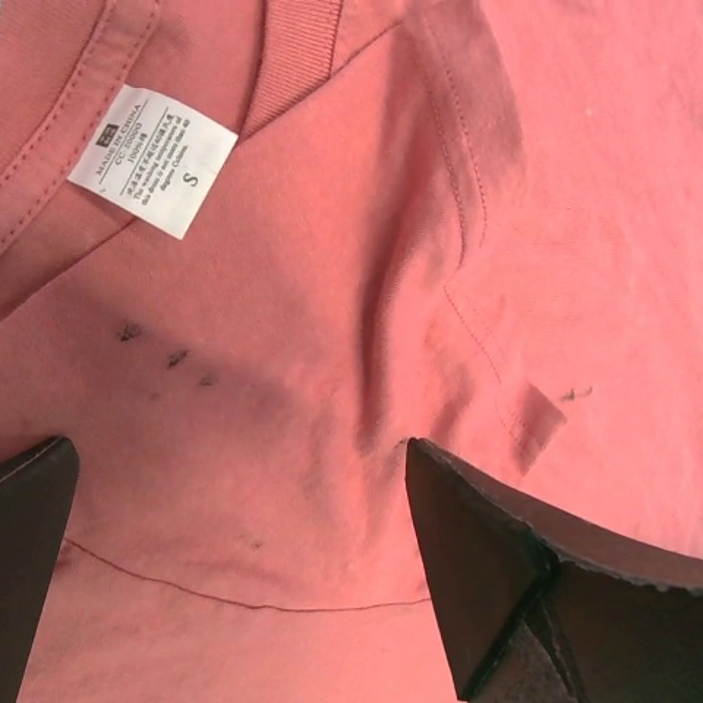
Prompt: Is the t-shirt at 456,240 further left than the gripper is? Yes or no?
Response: no

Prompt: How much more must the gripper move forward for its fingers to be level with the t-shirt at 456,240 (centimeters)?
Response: About 7.5 centimeters, forward only.

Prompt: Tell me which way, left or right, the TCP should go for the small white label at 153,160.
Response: Left, I think.

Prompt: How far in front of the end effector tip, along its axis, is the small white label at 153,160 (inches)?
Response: The small white label at 153,160: 2.0 inches.

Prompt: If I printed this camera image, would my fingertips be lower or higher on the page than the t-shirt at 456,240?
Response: The fingertips are lower in the camera image.

